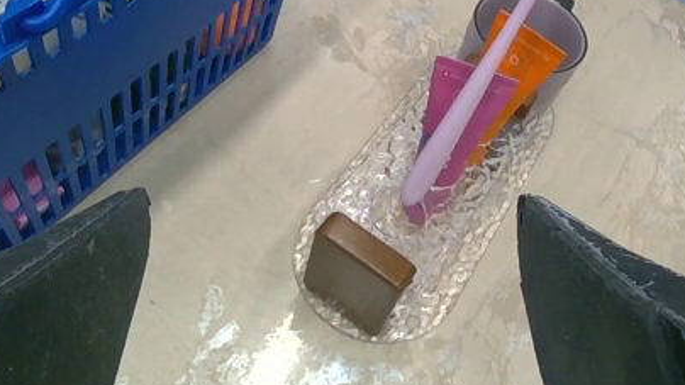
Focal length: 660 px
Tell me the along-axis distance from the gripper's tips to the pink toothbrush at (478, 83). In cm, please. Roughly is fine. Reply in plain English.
15 centimetres more.
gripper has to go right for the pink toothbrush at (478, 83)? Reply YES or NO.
YES
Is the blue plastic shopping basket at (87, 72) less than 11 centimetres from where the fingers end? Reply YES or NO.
NO
